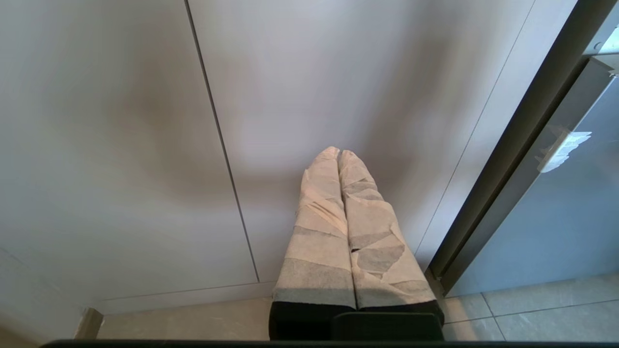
Query: Which is nearer to the camera, would you say: the spot at (446, 202) or the spot at (603, 256)?
Result: It looks like the spot at (446, 202) is nearer.
Query: How far back from the lens is the spot at (22, 36), in metres?
Result: About 0.372 metres from the camera.
Query: So how far away from us is the spot at (454, 305) in this picture, in metres?
Result: About 1.019 metres.
Query: What's the as-the-crow-flies distance from the spot at (66, 129) to the spot at (446, 202), in metres?
Result: Best guess: 0.757 metres.
Query: Of the spot at (66, 129) and the spot at (269, 172), which lies nearer to the camera?
Result: The spot at (66, 129), by the look of it.
Query: Depth estimate for the spot at (201, 294), please. Report lengths in metres.
Result: It's 0.932 metres away.
Query: How far is the spot at (603, 256) from the spot at (269, 172), in metres?
Result: It comes to 1.031 metres.
